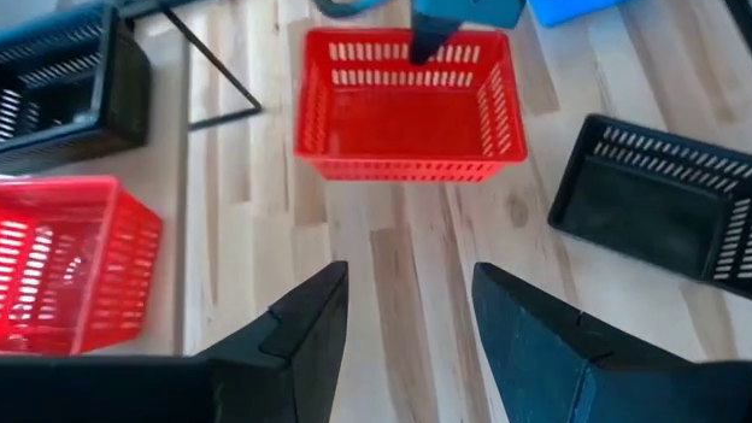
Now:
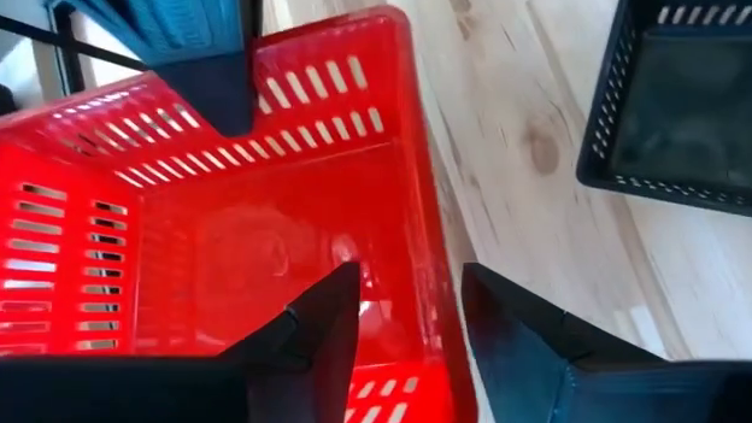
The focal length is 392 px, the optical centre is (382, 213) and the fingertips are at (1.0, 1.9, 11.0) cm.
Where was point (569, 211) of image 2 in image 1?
[531, 253]
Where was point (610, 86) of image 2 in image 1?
[570, 177]
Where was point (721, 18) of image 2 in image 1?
[625, 158]
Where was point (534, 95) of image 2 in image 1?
[518, 175]
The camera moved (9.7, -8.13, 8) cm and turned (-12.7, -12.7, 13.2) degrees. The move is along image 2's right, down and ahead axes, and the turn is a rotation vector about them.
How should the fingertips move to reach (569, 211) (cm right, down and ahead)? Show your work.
Match in image 1: (531, 253)
Lens distortion: small
Corrected for the turn = (531, 253) rotated by (12.7, 12.7, -13.2) degrees = (639, 115)
Disparity in y = 115 - 211 = -96 px
Pixels from centre = 115 - 213 = -98 px
Depth = (focal length × move down - pixels from centre × move ahead) / disparity = (392 × (-8.13) - (-98) × 8) / (-96) = (-3186.96 - (-784)) / (-96) = -2402.96 / (-96) = 25.0 cm
Right of the camera = (x - centre x) × depth / focal length = (569 - 382) × 25.0 / 392 = 11.9 cm
Down from the camera = (y - centre y) × depth / focal length = (211 - 213) × 25.0 / 392 = -0.1 cm
Offset = (right, down, depth) - fingertips = (11.9, -0.1, 25.0) - (1.0, 1.9, 11.0) = (10.9, -2.0, 14.0) cm
Would closing now pinch that exact spot? no
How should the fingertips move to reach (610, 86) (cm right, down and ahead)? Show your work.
Match in image 1: (570, 177)
Lens distortion: small
Corrected for the turn = (570, 177) rotated by (12.7, 12.7, -13.2) degrees = (681, 10)
Disparity in y = 10 - 86 = -76 px
Pixels from centre = 10 - 213 = -203 px
Depth = (focal length × move down - pixels from centre × move ahead) / disparity = (392 × (-8.13) - (-203) × 8) / (-76) = (-3186.96 - (-1624)) / (-76) = -1562.96 / (-76) = 20.6 cm
Right of the camera ≈ 12.1 cm
Down from the camera ≈ -6.8 cm
Offset = (right, down, depth) - fingertips = (12.1, -6.8, 20.6) - (1.0, 1.9, 11.0) = (11.1, -8.7, 9.6) cm
Would closing now pinch that exact spot? no
